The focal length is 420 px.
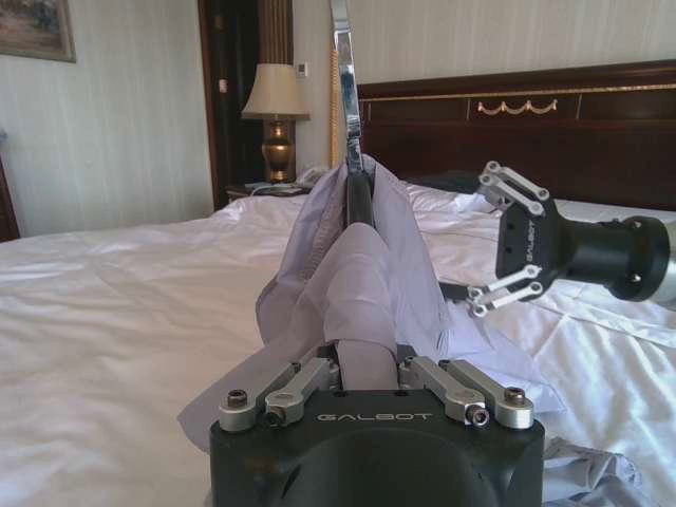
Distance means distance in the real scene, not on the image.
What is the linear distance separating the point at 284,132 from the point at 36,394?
2398 mm

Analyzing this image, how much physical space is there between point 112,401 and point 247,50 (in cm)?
363.5

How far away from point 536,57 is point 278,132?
5.045 feet

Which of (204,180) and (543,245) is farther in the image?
(204,180)

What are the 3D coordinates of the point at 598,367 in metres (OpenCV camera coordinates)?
(0.413, 0.173, 0.660)

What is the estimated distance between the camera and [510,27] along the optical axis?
183.4cm

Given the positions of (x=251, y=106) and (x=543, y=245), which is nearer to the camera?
(x=543, y=245)

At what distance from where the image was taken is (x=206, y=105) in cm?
364.0

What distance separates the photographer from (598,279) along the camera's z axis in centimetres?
33.0

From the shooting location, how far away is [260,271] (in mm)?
1084

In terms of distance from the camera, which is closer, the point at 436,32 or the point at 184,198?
the point at 436,32

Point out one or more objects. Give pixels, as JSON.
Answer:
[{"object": "black clothes hanger", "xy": [360, 195]}]

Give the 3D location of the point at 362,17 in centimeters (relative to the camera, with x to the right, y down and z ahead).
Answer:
(12.8, -137.0, 234.2)

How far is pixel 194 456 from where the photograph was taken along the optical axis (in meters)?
0.47

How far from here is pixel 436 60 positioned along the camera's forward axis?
209.9 centimetres

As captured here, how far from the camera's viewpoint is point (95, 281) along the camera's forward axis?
3.247 ft

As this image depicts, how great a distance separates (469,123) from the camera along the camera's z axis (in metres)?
2.01

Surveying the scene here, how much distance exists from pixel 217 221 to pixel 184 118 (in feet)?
7.41
